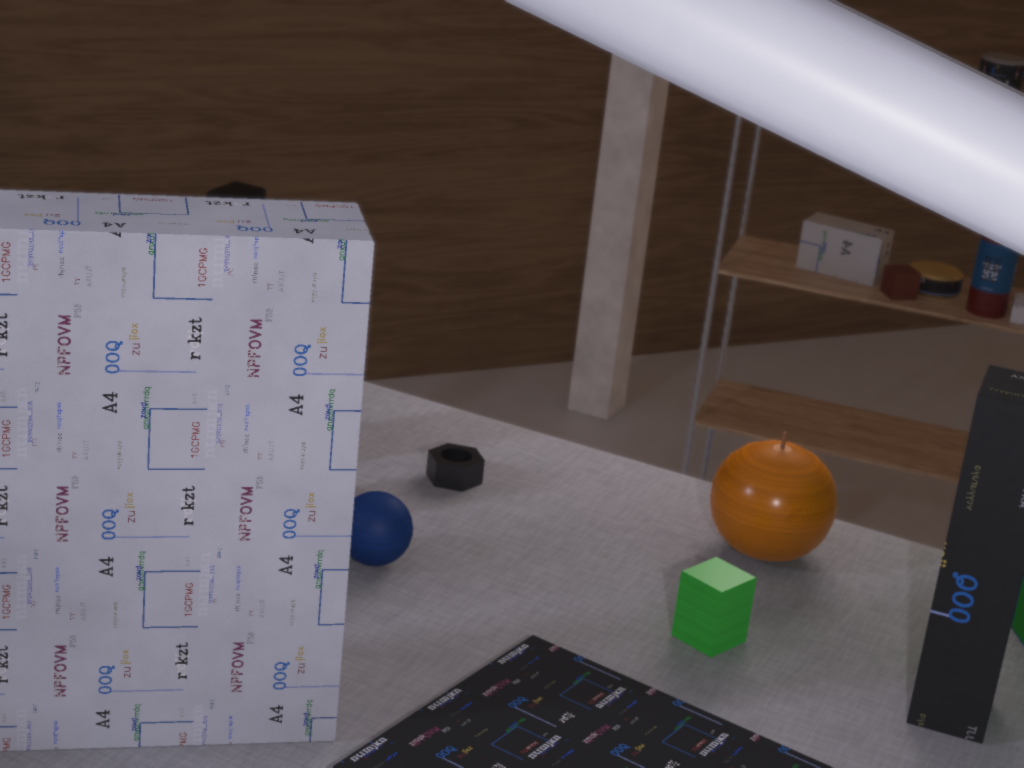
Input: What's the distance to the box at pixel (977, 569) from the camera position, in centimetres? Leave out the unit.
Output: 91.5
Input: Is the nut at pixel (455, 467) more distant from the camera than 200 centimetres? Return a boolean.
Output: False
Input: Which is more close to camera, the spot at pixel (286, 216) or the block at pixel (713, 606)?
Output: spot at pixel (286, 216)
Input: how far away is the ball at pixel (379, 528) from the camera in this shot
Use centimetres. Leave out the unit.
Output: 103.0
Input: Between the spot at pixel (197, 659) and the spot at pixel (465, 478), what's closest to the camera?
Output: spot at pixel (197, 659)
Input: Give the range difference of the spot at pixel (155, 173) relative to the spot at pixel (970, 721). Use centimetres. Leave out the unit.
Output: 232.6
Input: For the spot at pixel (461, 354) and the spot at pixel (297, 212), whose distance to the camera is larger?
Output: spot at pixel (461, 354)
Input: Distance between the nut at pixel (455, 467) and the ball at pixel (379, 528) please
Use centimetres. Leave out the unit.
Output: 13.0
